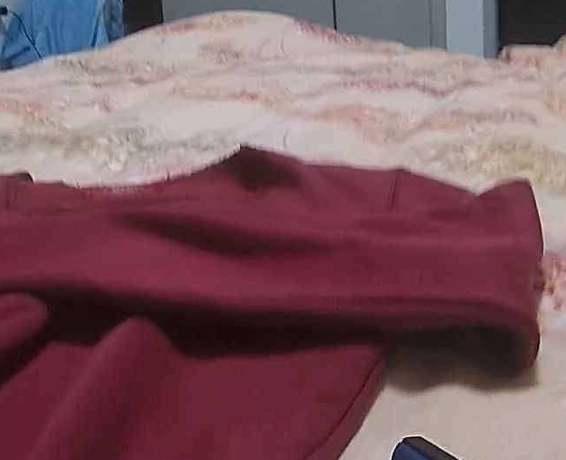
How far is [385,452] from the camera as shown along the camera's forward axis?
0.192 m

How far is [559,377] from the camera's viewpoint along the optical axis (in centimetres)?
22.2

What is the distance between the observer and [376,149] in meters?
0.575

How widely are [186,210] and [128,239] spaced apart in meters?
0.034

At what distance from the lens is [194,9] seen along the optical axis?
296.3cm

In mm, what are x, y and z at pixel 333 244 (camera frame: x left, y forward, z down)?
(-23, 293, 6)

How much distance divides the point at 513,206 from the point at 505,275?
8.2 cm

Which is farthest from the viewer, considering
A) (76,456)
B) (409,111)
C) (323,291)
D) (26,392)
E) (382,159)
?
(409,111)

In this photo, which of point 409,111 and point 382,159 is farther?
point 409,111

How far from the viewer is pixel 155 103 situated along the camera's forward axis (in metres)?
0.838

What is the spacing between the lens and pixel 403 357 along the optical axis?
0.239 metres

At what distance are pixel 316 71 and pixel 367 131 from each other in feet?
1.864

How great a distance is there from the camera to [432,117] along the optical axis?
0.692 meters

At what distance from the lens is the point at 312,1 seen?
2810 mm

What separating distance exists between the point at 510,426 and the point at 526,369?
36 mm

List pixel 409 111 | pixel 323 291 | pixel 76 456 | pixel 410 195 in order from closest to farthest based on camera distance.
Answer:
pixel 76 456, pixel 323 291, pixel 410 195, pixel 409 111

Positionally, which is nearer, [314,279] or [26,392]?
[26,392]

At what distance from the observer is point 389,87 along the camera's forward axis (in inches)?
37.29

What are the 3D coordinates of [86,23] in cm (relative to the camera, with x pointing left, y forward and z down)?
(80.4, 259.4, -88.8)

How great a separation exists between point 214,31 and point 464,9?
4.988 feet

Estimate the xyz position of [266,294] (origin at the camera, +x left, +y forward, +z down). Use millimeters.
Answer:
(6, 248, 24)

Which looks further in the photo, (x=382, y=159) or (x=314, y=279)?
(x=382, y=159)

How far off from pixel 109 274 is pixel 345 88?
729mm
